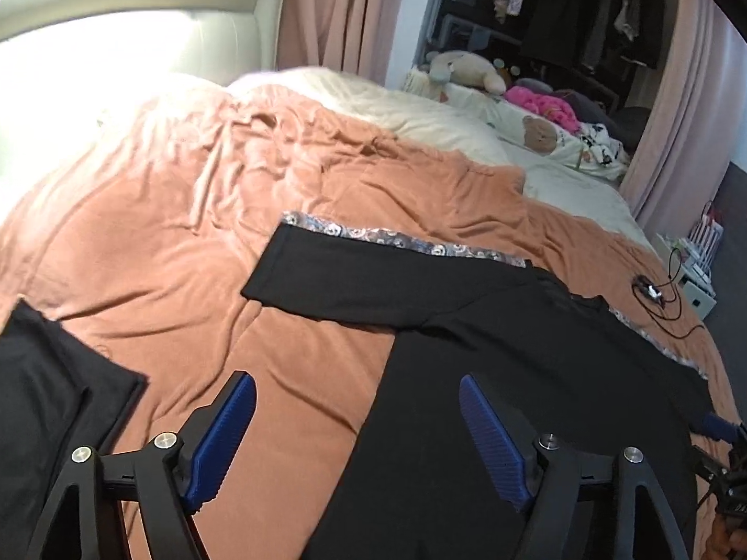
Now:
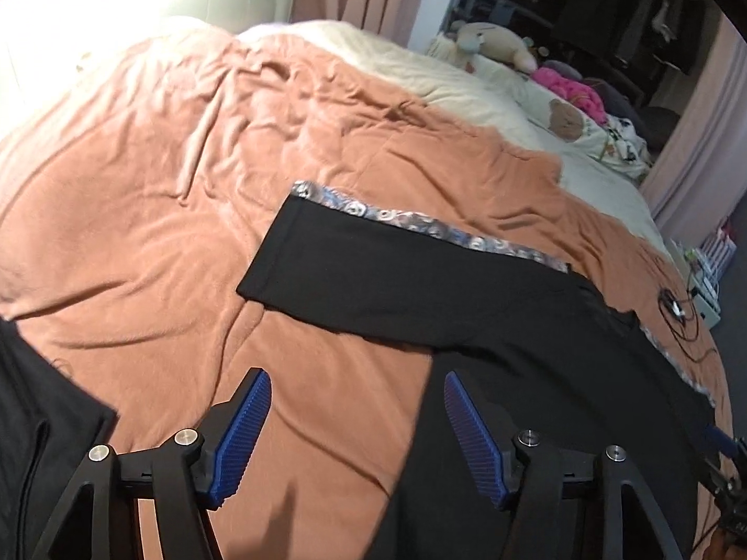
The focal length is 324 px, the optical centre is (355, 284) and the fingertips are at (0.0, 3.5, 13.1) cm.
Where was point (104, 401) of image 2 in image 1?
[138, 372]
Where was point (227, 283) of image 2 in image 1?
[233, 289]
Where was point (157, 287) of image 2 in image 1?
[179, 294]
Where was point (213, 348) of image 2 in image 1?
[223, 333]
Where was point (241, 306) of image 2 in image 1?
[244, 304]
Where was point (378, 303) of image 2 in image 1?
[349, 297]
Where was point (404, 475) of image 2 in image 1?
[368, 419]
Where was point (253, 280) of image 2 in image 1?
[252, 286]
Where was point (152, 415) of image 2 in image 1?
[175, 380]
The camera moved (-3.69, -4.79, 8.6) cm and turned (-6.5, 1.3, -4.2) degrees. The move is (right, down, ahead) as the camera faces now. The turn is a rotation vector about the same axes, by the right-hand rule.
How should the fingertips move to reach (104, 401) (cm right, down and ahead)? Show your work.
In image 1: (138, 372)
Lens distortion: too large to triangulate
Depth by eye ≈ 17.9 cm
Right of the camera ≈ -19.2 cm
Down from the camera ≈ 8.9 cm
Offset = (right, down, depth) - fingertips = (-19.2, 8.9, 17.9) - (0.0, 3.5, 13.1) = (-19.2, 5.4, 4.8) cm
Would closing now pinch that exact spot? no
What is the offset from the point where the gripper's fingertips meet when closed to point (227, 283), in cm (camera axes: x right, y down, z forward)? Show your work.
In image 1: (233, 289)
Lens distortion: small
Without the rotation = (233, 289) rotated by (6.5, -1.3, 4.2) degrees = (225, 243)
Parallax in y = 243 - 283 = -40 px
Pixels from centre = 243 - 284 = -41 px
Depth = (focal length · move down - pixels from centre · move ahead) / parallax = (324 · (-4.79) - (-41) · 8.6) / (-40) = (-1551.96 - (-352.6)) / (-40) = -1199.36 / (-40) = 30.0 cm
Right of the camera ≈ -12.5 cm
Down from the camera ≈ -0.1 cm
Offset = (right, down, depth) - fingertips = (-12.5, -0.1, 30.0) - (0.0, 3.5, 13.1) = (-12.5, -3.6, 16.9) cm
Would closing now pinch that exact spot? no
